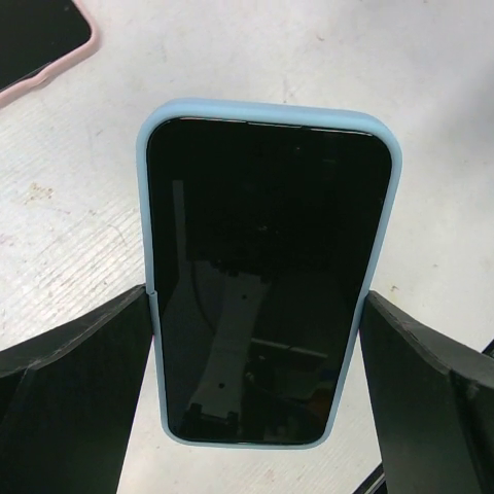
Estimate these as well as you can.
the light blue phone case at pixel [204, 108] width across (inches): 2.9
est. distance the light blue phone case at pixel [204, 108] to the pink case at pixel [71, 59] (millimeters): 242
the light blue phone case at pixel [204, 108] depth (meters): 0.105
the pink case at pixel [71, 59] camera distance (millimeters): 286
